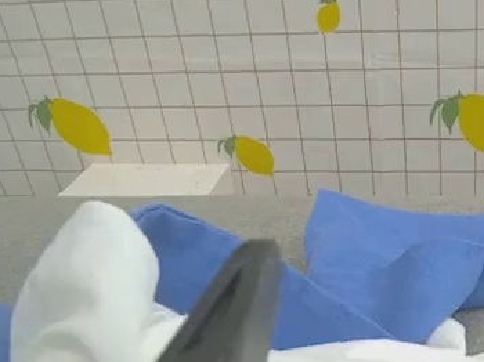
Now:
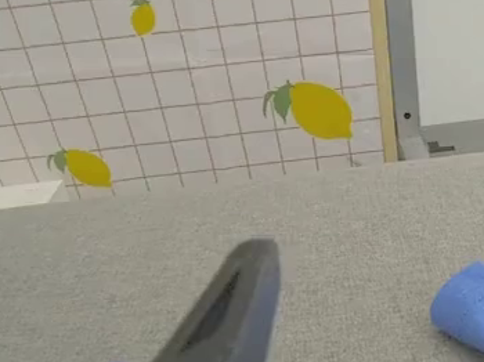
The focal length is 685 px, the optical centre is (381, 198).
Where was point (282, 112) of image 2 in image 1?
[449, 122]
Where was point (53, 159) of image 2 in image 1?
[223, 144]
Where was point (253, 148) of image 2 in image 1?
[414, 155]
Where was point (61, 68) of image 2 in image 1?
[244, 57]
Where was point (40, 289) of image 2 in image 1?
hidden
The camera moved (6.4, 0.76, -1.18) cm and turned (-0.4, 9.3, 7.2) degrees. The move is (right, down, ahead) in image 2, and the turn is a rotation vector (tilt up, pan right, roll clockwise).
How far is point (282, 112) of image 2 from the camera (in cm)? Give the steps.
Same point in image 1: (449, 122)
Lens distortion: small
With the camera's turn undone = (449, 122) rotated by (0.4, -9.3, -7.2) degrees = (327, 116)
Shift in x = 327 - 282 = 45 px
Pixels from centre = 327 - 381 = -54 px
Depth = (focal length × move right - pixels from centre × move ahead) / shift = (685 × 6.4 - (-54) × (-1.18)) / 45 = (4384 - 63.72) / 45 = 4320.28 / 45 = 96.0 cm
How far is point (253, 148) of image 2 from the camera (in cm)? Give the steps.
Same point in image 1: (414, 155)
Lens distortion: small
With the camera's turn undone = (414, 155) rotated by (0.4, -9.3, -7.2) degrees = (297, 153)
Shift in x = 297 - 253 = 44 px
Pixels from centre = 297 - 381 = -84 px
Depth = (focal length × move right - pixels from centre × move ahead) / shift = (685 × 6.4 - (-84) × (-1.18)) / 44 = (4384 - 99.12) / 44 = 4284.88 / 44 = 97.4 cm
